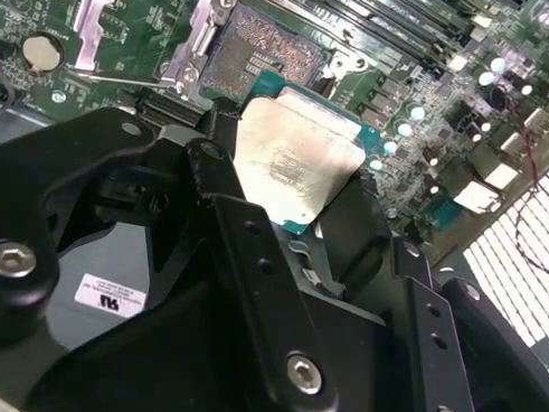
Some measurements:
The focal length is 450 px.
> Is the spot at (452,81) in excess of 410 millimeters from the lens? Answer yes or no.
No.
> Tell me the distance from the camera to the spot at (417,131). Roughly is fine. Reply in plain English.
That's 276 millimeters.
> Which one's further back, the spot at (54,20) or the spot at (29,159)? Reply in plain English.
I think the spot at (54,20).
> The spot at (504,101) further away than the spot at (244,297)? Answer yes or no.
Yes.
